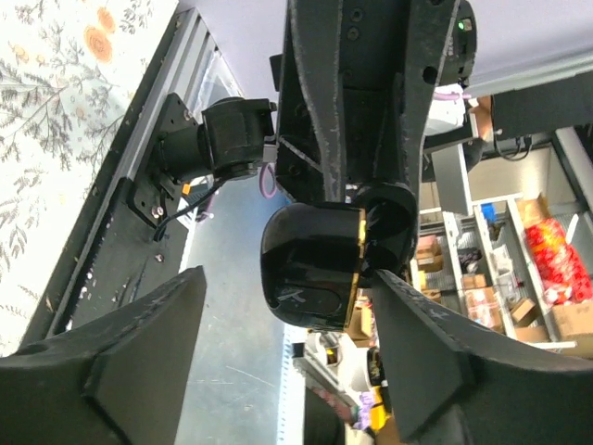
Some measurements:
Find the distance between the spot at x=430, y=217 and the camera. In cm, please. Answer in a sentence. The spot at x=430, y=217 is at a depth of 448.1 cm.
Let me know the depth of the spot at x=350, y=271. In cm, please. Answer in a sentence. From the viewpoint of this photo, the spot at x=350, y=271 is 11.2 cm away.
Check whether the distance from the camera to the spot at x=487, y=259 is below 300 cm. no
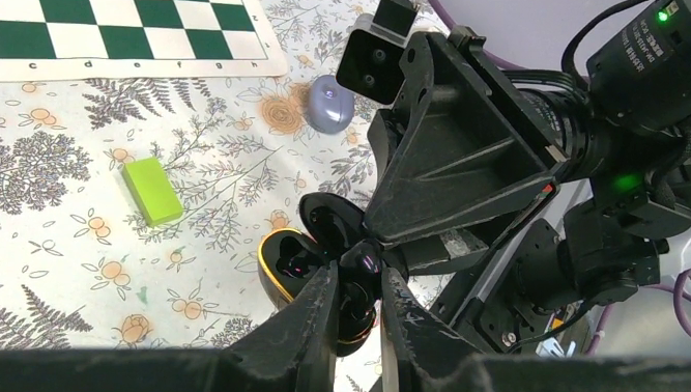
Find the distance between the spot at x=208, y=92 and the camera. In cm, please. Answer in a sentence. The spot at x=208, y=92 is at a depth of 41.9 cm.
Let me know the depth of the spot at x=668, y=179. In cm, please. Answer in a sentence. From the viewpoint of this photo, the spot at x=668, y=179 is 26.3 cm away.
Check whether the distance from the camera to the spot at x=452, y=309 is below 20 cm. no
